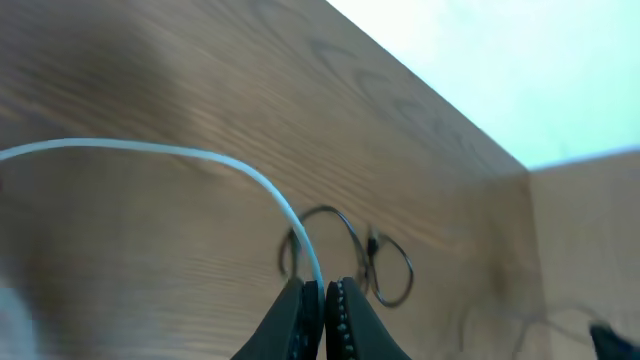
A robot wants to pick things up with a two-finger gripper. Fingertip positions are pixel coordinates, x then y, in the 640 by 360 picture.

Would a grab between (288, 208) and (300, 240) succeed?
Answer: No

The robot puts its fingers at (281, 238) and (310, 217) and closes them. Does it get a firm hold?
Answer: Yes

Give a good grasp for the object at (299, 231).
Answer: [[281, 227], [303, 215]]

